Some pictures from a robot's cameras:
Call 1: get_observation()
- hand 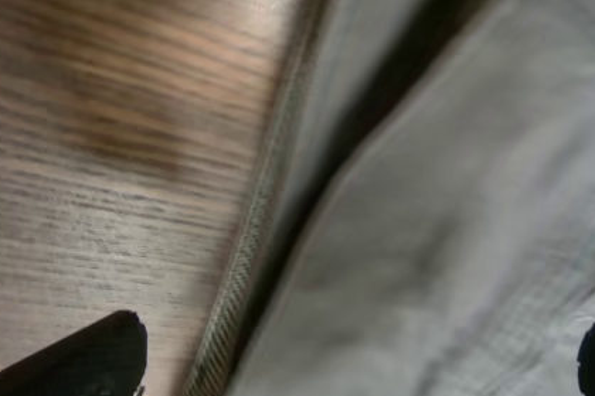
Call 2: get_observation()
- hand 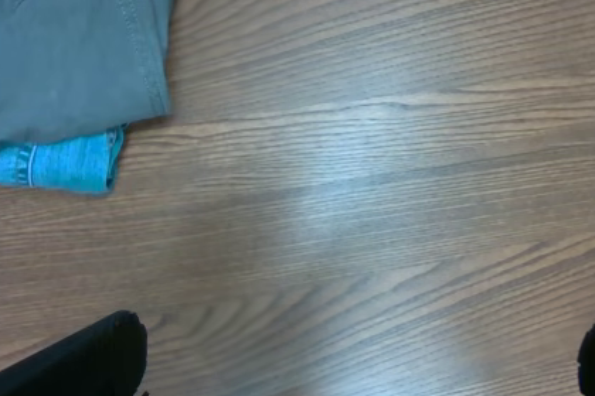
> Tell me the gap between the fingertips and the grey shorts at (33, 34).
34.1 cm
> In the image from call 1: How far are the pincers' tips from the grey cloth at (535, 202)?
8.7 cm
